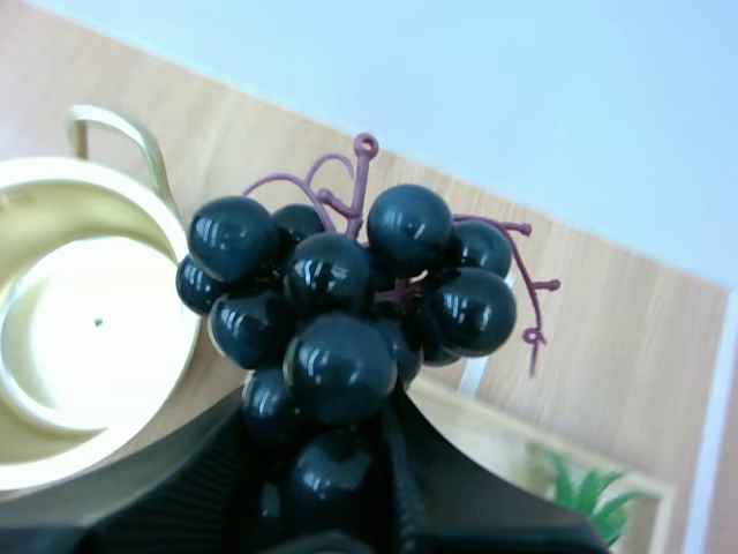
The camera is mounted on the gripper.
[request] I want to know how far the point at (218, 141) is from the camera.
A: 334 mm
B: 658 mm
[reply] A
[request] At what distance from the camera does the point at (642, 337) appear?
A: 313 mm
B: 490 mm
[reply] A
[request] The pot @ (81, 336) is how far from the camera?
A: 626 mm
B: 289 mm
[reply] B
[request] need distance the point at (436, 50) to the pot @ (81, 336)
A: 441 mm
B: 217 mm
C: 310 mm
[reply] C
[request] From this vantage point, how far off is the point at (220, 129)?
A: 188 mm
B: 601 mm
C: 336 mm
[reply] C
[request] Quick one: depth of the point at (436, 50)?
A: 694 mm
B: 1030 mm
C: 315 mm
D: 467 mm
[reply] C
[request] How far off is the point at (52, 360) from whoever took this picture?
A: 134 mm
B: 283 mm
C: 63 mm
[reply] B
